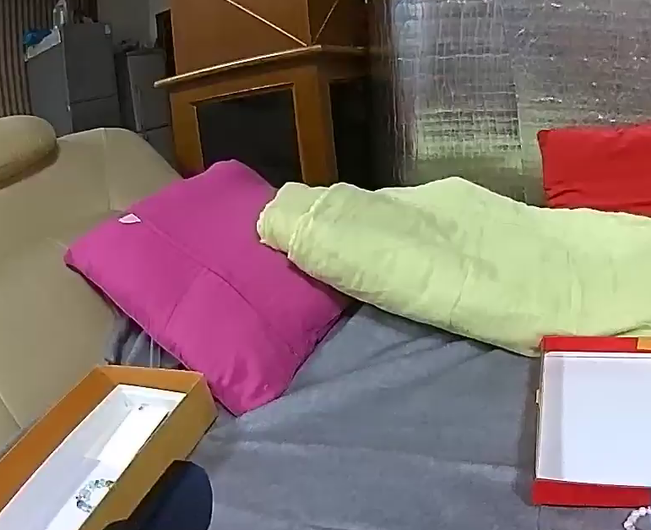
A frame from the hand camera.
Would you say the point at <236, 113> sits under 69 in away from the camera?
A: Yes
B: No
A
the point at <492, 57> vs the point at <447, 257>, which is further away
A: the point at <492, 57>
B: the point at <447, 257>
A
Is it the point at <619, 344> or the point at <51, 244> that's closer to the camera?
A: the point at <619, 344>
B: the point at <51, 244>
A
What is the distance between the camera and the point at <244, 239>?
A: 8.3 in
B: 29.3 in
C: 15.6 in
B
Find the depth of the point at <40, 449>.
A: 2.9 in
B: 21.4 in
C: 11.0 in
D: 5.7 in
B
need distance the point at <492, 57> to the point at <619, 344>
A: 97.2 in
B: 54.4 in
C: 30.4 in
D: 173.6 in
C
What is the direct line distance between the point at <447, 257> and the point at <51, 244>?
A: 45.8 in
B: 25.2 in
B
